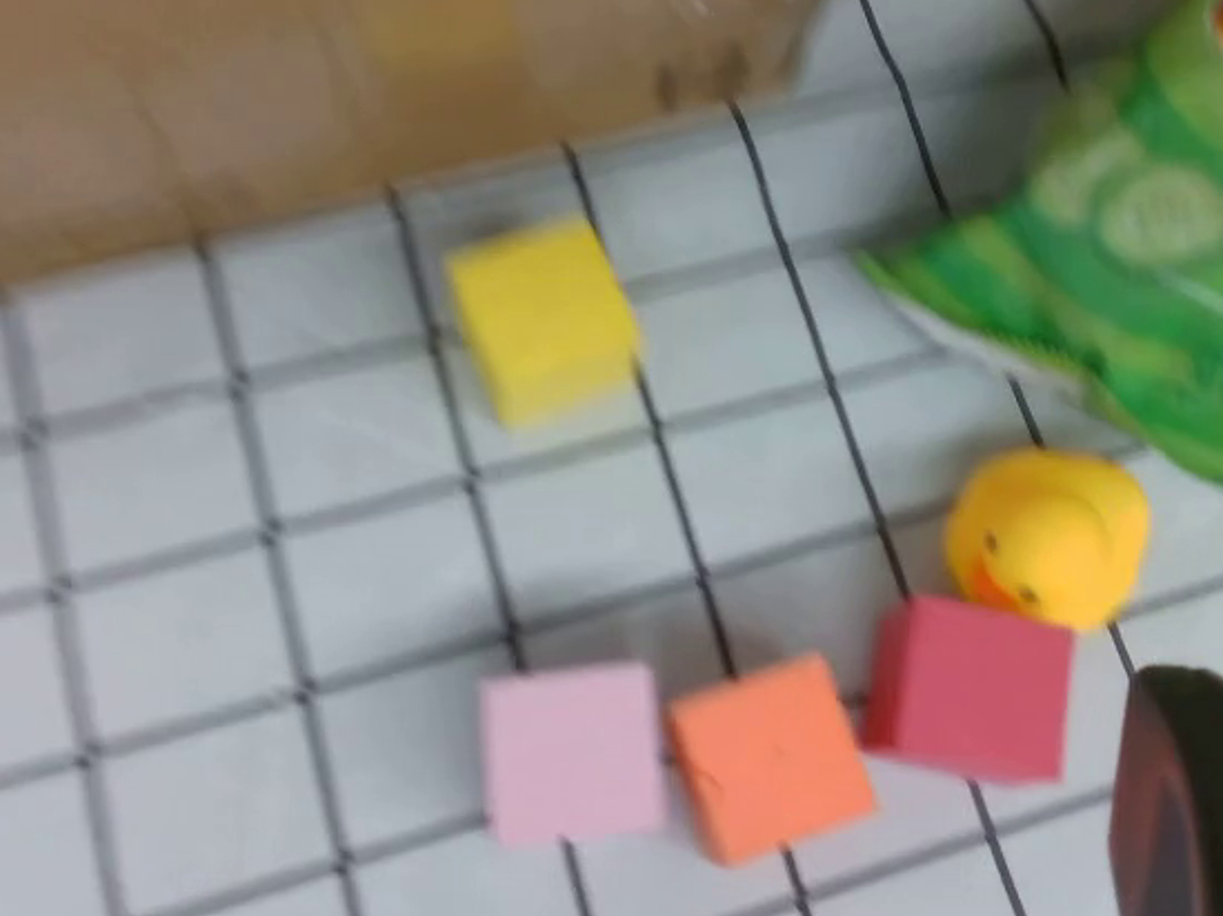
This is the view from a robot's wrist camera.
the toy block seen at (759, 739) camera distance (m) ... 0.30
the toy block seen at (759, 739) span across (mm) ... 40
